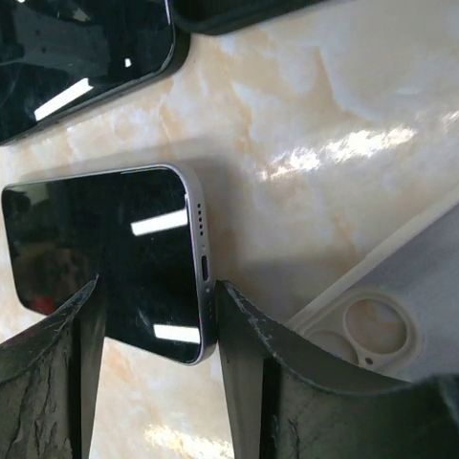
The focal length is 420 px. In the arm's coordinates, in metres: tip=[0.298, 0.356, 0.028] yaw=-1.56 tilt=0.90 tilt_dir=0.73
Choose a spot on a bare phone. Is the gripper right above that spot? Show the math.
Bare phone: pixel (110, 225)
Spot straight below the gripper: (164, 288)
Gap right in the image ≈ -0.032 m
Gap up in the image ≈ 0.018 m
Image right, in the arm's axes = (cos(yaw), sin(yaw)) = (cos(-1.56), sin(-1.56)) = (0.011, -1.000)
Image up, in the arm's axes = (-sin(yaw), cos(yaw)) = (1.000, 0.011)
Move = gap right · image right + gap up · image up = -0.032 · (0.011, -1.000) + 0.018 · (1.000, 0.011) = (0.018, 0.032) m
Target = tip + move = (0.298, 0.356) + (0.018, 0.032) = (0.316, 0.388) m
Length of the move = √(0.018² + 0.032²) = 0.037 m
Lined up (within 0.02 m)? 0.037 ≥ 0.02, so no
